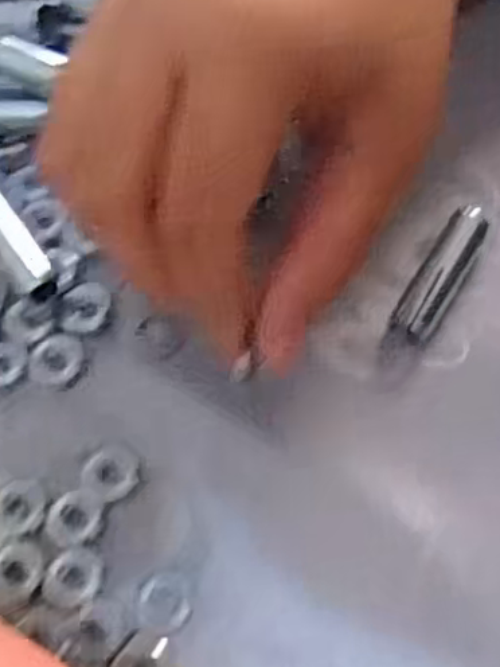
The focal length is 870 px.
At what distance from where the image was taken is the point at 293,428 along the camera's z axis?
9.06 inches

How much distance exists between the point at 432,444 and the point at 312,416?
3.2 cm

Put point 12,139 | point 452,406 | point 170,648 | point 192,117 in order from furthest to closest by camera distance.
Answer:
point 12,139 → point 452,406 → point 170,648 → point 192,117

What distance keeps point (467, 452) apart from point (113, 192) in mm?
112

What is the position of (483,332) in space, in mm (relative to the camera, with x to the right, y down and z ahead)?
(64, 0, 236)

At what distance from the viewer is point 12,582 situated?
0.711 feet

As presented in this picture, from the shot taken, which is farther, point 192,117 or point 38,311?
point 38,311

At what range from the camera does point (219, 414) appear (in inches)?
9.09

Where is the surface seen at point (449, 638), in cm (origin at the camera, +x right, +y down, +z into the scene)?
(4.8, 7.3, 20.7)

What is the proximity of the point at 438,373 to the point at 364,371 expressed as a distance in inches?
0.79

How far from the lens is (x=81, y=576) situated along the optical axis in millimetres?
217

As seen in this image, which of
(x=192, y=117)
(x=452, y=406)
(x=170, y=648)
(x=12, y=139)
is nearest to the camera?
(x=192, y=117)

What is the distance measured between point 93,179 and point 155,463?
0.08 metres

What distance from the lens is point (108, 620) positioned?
0.697 ft

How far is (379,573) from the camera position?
216mm

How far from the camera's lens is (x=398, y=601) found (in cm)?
21.2

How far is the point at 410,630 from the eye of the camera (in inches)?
8.23

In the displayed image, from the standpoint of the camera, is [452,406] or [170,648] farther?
[452,406]

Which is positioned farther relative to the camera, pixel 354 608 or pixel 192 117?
pixel 354 608

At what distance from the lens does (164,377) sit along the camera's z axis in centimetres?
23.3

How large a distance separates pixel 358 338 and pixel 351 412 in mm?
21

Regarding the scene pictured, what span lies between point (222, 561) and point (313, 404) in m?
0.05

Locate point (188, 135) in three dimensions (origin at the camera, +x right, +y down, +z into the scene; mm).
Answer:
(-12, -39, 173)
